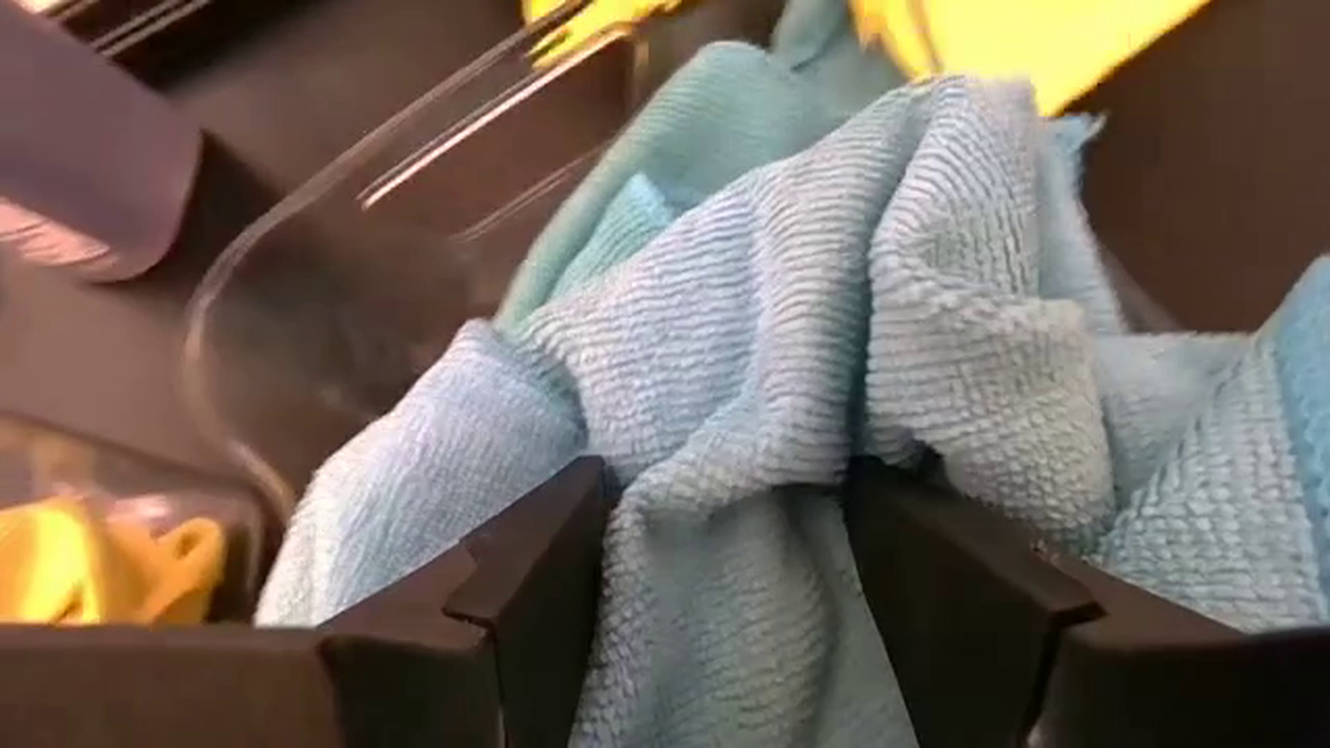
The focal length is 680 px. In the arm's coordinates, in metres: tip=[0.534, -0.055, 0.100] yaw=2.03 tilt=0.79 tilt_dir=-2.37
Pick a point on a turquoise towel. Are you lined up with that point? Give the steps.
Turquoise towel: at (865, 310)
Spot straight below the gripper: (732, 497)
Gap right in the image: about 0.024 m
Gap up in the image: about 0.022 m
Image right, in the arm's axes = (cos(yaw), sin(yaw)) = (cos(2.03), sin(2.03)) = (-0.443, 0.896)
Image up, in the arm's axes = (-sin(yaw), cos(yaw)) = (-0.896, -0.443)
Move = gap right * image right + gap up * image up = 0.024 * (-0.443, 0.896) + 0.022 * (-0.896, -0.443) = (-0.030, 0.012) m
Goal = tip + move = (0.534, -0.055) + (-0.030, 0.012) = (0.504, -0.043) m
Distance to move = sqrt((-0.030)^2 + 0.012^2) = 0.032 m
Lined up (within 0.02 m)? 0.032 >= 0.02, so no
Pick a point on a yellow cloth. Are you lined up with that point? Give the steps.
Yellow cloth: at (90, 572)
Spot straight below the gripper: (732, 497)
Gap right in the image: about -0.205 m
Gap up in the image: about 0.000 m
Image right, in the arm's axes = (cos(yaw), sin(yaw)) = (cos(2.03), sin(2.03)) = (-0.443, 0.896)
Image up, in the arm's axes = (-sin(yaw), cos(yaw)) = (-0.896, -0.443)
Move = gap right * image right + gap up * image up = -0.205 * (-0.443, 0.896) + 0.000 * (-0.896, -0.443) = (0.091, -0.184) m
Goal = tip + move = (0.534, -0.055) + (0.091, -0.184) = (0.625, -0.239) m
Distance to move = sqrt(0.091^2 + (-0.184)^2) = 0.205 m
Lined up (within 0.02 m)? 0.205 >= 0.02, so no
